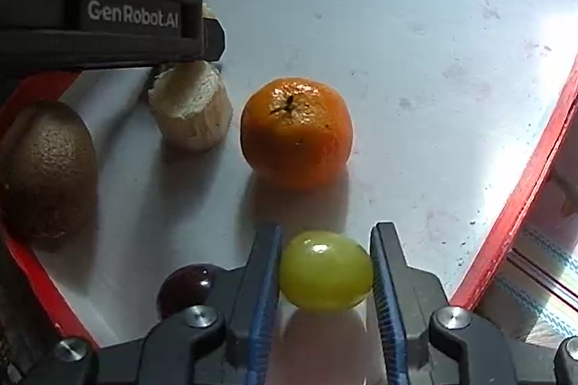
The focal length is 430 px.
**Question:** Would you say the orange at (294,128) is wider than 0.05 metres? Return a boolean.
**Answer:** false

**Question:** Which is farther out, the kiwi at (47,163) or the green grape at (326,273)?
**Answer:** The kiwi is further away.

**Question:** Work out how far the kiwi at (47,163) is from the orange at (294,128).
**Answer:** Straight line: 9.3 centimetres.

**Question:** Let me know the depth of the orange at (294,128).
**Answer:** Somewhere near 12.5 centimetres.

